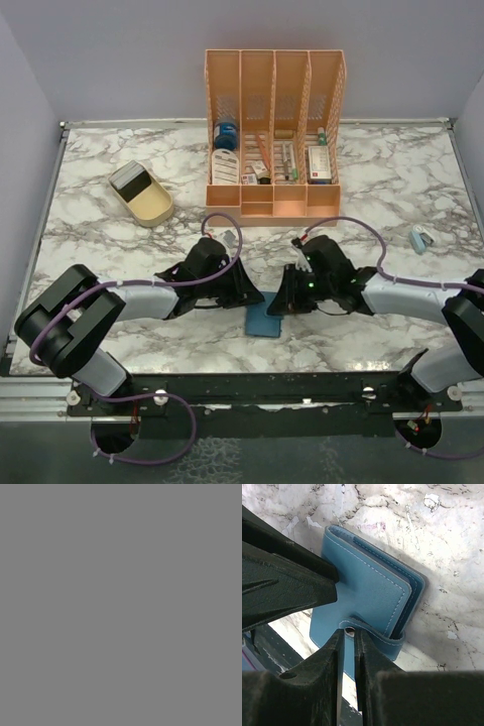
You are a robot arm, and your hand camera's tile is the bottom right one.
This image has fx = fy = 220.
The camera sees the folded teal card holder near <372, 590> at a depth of 133mm.
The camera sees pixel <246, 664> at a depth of 502mm.
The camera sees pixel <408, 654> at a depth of 155mm.
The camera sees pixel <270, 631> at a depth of 322mm.
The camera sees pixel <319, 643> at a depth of 194mm.
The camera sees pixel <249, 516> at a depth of 130mm.
